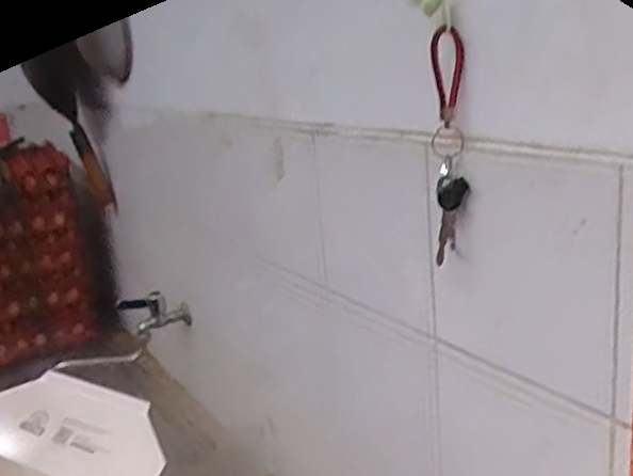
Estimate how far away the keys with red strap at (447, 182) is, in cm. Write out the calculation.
Edges: (445, 24), (454, 250)
Actual size ≈ 19.9 cm
Size in the image = sqrt((454 - 445)^2 + (250 - 24)^2) = 226 px
Focal length ≈ 670 px
Depth = focal length * actual size / size in the image = 670 * 19.9 / 226 = 59.0 cm
